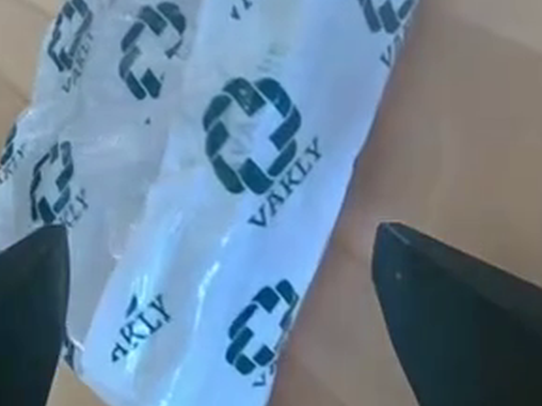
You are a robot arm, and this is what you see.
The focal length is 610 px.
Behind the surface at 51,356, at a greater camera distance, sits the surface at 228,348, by 0.05m.
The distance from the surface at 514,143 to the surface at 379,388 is 0.06m.
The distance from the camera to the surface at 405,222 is 0.15m.
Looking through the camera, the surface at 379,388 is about 0.15m away.
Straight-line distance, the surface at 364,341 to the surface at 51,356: 0.08m.
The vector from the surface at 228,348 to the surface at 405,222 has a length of 0.05m.
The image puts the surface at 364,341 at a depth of 0.15m.
